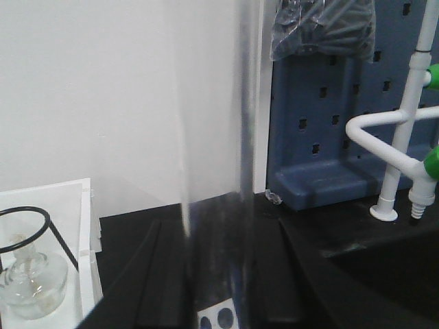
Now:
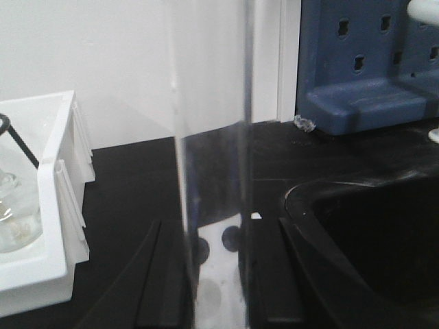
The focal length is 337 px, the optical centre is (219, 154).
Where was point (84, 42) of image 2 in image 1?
[97, 135]
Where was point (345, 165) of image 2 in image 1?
[304, 237]
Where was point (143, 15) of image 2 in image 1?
[146, 115]
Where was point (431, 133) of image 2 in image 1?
[371, 208]
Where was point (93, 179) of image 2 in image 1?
[100, 249]
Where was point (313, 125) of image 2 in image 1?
[280, 200]
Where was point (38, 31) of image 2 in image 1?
[61, 128]
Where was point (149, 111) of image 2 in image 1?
[146, 186]
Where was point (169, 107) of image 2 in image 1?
[163, 183]
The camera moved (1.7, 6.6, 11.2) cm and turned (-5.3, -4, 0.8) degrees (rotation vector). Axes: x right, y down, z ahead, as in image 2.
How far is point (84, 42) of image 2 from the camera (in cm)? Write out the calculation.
In image 1: (97, 135)
Lens distortion: small
With the camera's turn undone = (97, 135) rotated by (5.3, 4, -0.8) degrees = (122, 106)
Disparity in y = 106 - 42 = 64 px
Pixels from centre = 106 - 154 = -48 px
Depth = (focal length · move down - pixels from centre · move ahead) / disparity = (337 · 6.6 - (-48) · 11.2) / 64 = (2224.2 - (-537.6)) / 64 = 2761.8 / 64 = 43.2 cm
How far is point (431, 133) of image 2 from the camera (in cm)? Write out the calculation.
In image 1: (371, 208)
Lens distortion: small
With the camera's turn undone = (371, 208) rotated by (5.3, 4, -0.8) degrees = (399, 175)
Disparity in y = 175 - 133 = 42 px
Pixels from centre = 175 - 154 = 21 px
Depth = (focal length · move down - pixels from centre · move ahead) / disparity = (337 · 6.6 - 21 · 11.2) / 42 = (2224.2 - 235.2) / 42 = 1989 / 42 = 47.4 cm
